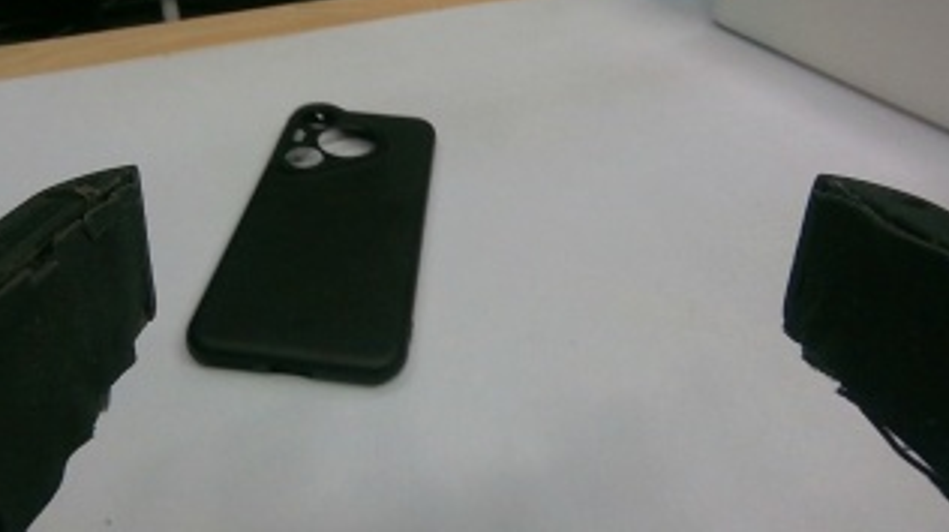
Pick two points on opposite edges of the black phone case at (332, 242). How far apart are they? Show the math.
True span: about 7.6 cm
Edges: (234, 230), (418, 254)
Span in pixels = sqrt((418 - 234)^2 + (254 - 230)^2) = 186 px
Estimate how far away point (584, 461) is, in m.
0.203
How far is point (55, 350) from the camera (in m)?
0.068
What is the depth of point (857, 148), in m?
0.363
